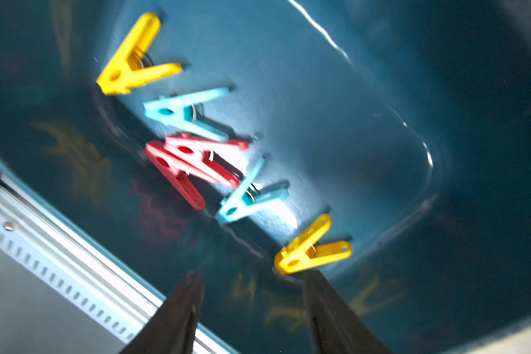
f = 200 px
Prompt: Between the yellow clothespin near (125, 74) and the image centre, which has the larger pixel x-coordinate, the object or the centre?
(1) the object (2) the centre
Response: 2

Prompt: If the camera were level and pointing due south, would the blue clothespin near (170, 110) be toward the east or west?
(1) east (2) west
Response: 1

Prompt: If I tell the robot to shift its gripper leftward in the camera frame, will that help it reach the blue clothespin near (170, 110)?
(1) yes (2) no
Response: 1

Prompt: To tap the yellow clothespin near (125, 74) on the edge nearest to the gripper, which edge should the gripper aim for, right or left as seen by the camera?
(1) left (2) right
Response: 2

